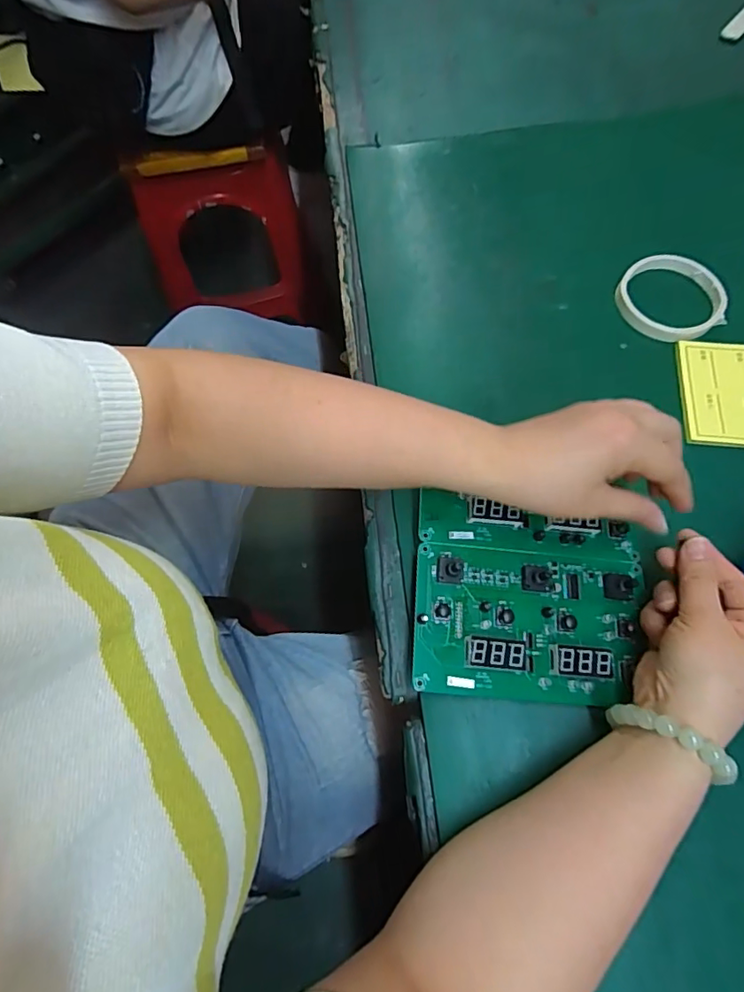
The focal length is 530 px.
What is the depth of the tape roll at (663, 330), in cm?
47.7
